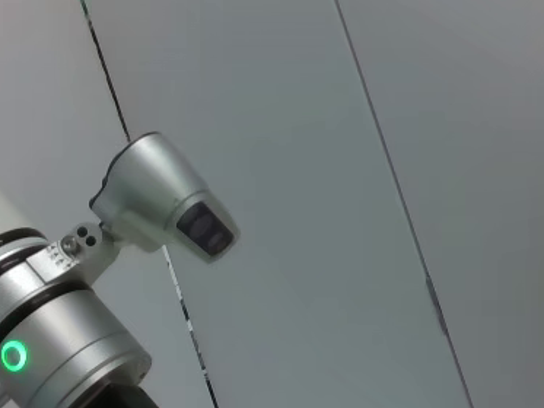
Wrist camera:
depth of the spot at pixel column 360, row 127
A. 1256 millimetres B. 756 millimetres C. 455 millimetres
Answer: B
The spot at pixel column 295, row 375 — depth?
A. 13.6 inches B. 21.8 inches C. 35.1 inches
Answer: C
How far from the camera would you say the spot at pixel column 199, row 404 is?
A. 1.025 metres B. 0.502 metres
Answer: A
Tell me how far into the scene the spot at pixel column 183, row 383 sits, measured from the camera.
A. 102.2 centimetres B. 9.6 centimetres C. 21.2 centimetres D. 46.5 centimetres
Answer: A
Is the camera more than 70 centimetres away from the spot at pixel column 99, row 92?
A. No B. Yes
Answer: B
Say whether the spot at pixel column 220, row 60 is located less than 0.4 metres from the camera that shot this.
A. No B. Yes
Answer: A
